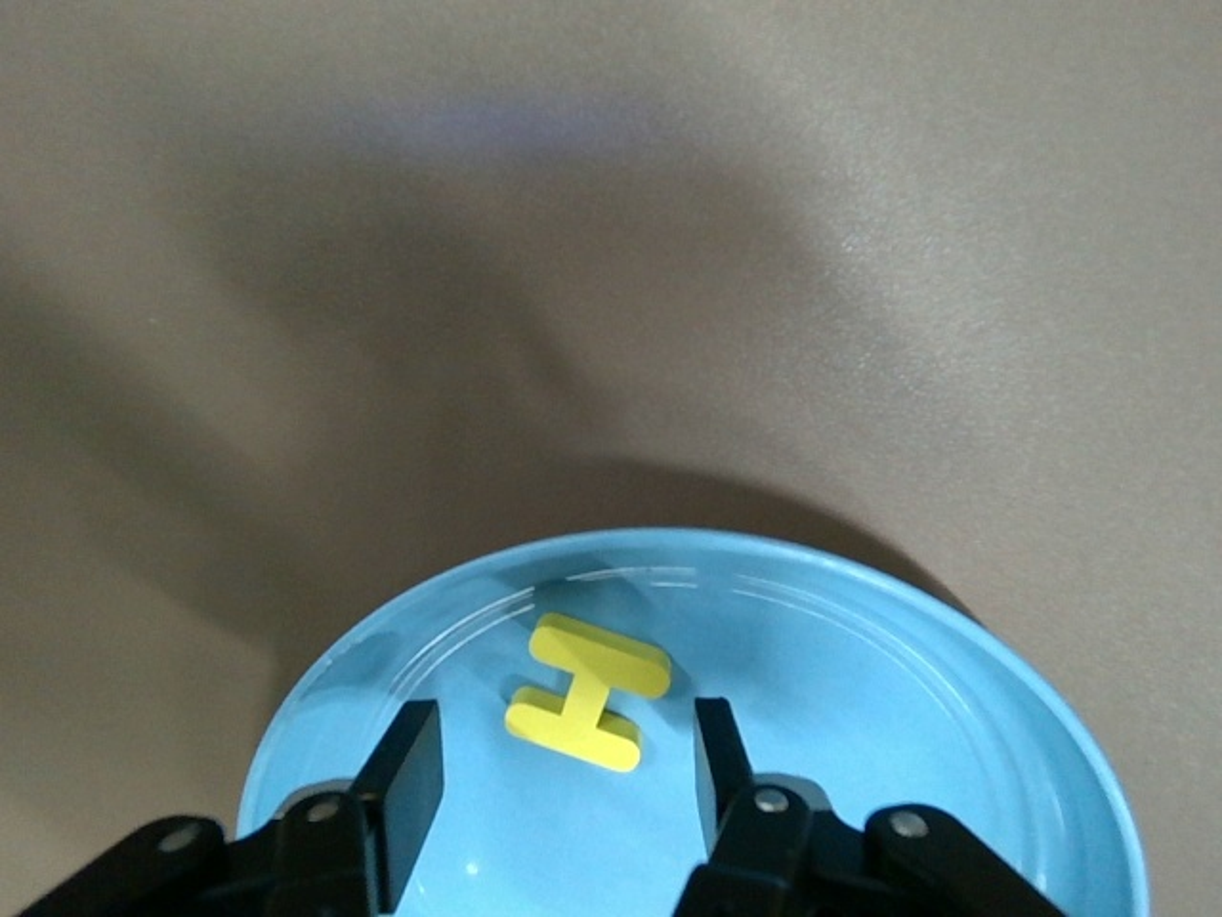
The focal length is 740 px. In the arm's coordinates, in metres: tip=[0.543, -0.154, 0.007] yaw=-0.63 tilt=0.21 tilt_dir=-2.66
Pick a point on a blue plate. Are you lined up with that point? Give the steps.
Blue plate: pixel (917, 709)
Going straight down, the gripper lands at: (566, 730)
Gap right in the picture ≈ 0.077 m
Gap up in the picture ≈ 0.004 m
Picture right, in the arm's axes = (cos(yaw), sin(yaw)) = (cos(-0.63), sin(-0.63)) = (0.808, -0.589)
Picture up, in the arm's axes = (-sin(yaw), cos(yaw)) = (0.589, 0.808)
Move = gap right × picture right + gap up × picture up = 0.077 × (0.808, -0.589) + 0.004 × (0.589, 0.808) = (0.065, -0.042) m
New position = tip + move = (0.543, -0.154) + (0.065, -0.042) = (0.608, -0.196) m
Length of the move = √(0.065² + (-0.042)²) = 0.077 m
Lined up (within 0.02 m)? 0.077 ≥ 0.02, so no
